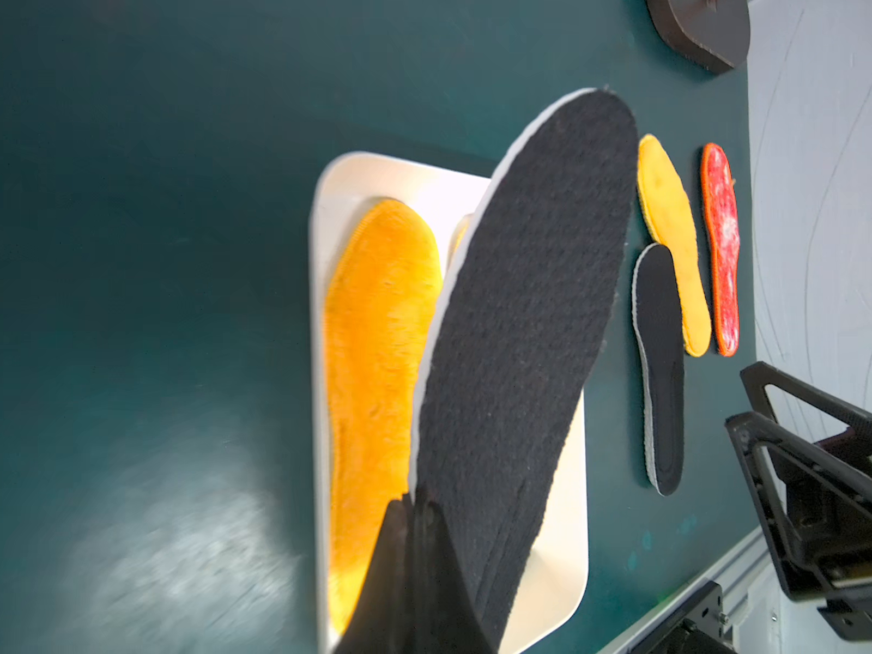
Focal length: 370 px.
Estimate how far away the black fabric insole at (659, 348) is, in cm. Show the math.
Real size ≈ 23.6 cm
Endpoints: (652, 244), (670, 494)
Size in pixels = √((670 - 652)² + (494 - 244)²) = 251 px
Distance = focal length × real size / size in pixels = 370 × 23.6 / 251 = 34.8 cm
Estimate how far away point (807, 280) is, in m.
0.493
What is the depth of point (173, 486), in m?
0.166
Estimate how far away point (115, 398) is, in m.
0.156
